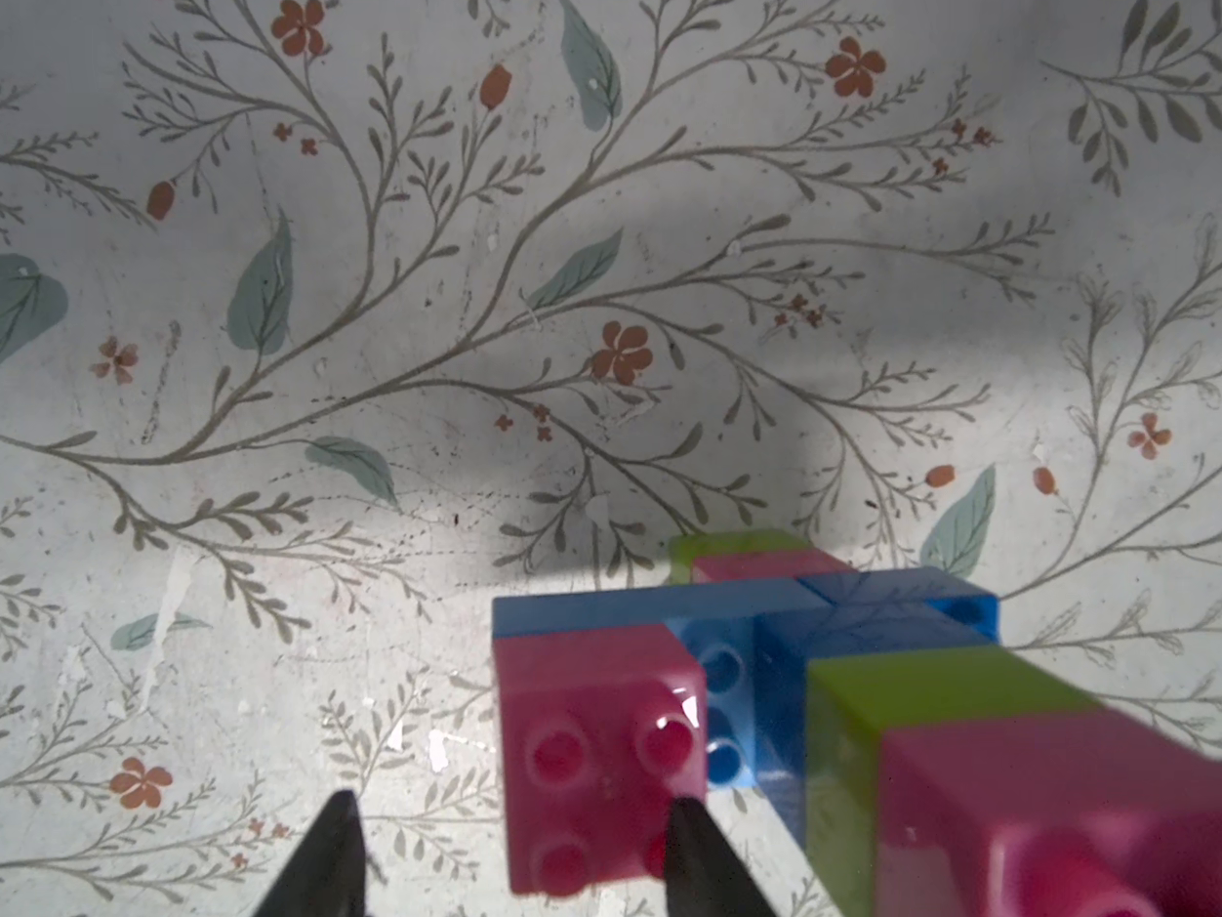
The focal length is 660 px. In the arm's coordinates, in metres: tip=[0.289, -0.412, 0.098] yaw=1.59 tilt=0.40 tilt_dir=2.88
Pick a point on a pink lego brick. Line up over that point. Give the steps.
Pink lego brick: pixel (596, 693)
Going straight down, the gripper lands at: (535, 830)
Error right in the picture ≈ 0.009 m
Error up in the picture ≈ 0.019 m
Picture right, in the arm's axes = (cos(yaw), sin(yaw)) = (cos(1.59), sin(1.59)) = (-0.019, 1.000)
Picture up, in the arm's axes = (-sin(yaw), cos(yaw)) = (-1.000, -0.019)
Move = error right × picture right + error up × picture up = 0.009 × (-0.019, 1.000) + 0.019 × (-1.000, -0.019) = (-0.019, 0.009) m
Goal = tip + move = (0.289, -0.412) + (-0.019, 0.009) = (0.270, -0.403) m
Distance to move = √((-0.019)² + 0.009²) = 0.021 m
Lined up before the move (within 0.02 m)? 0.021 ≥ 0.02, so no
